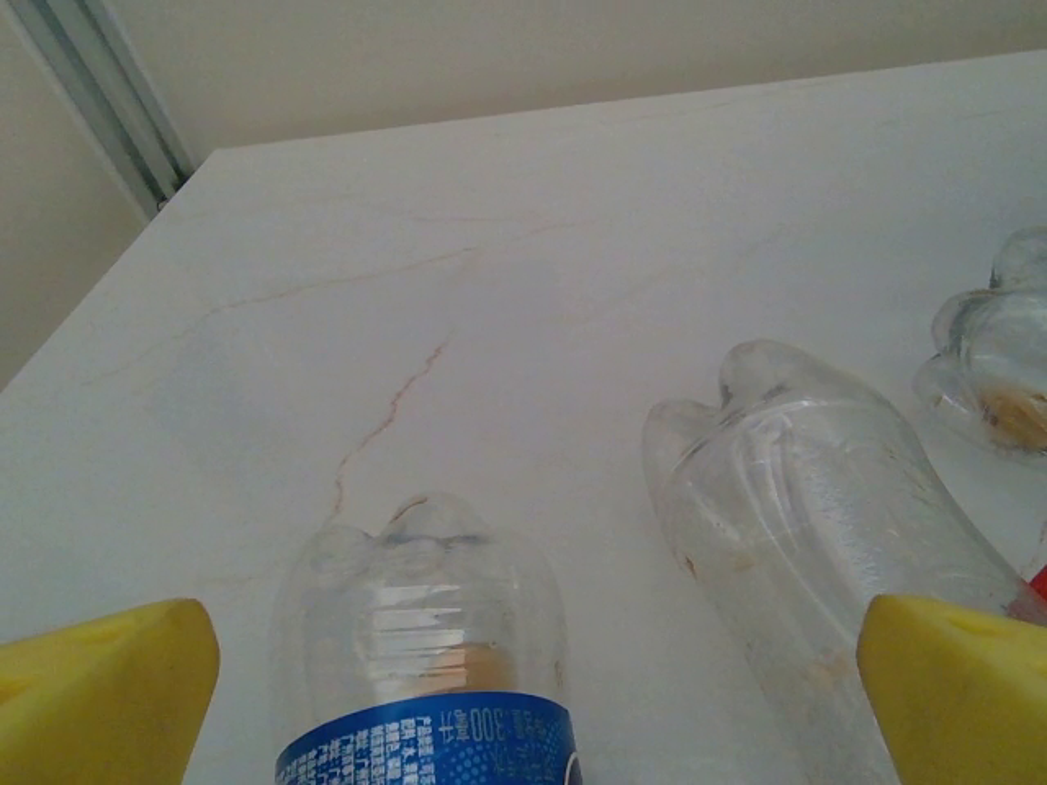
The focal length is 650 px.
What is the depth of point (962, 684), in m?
0.072
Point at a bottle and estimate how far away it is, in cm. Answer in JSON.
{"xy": [470, 695], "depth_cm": 11.0}
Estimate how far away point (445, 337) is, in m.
0.267
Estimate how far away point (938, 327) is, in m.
0.222
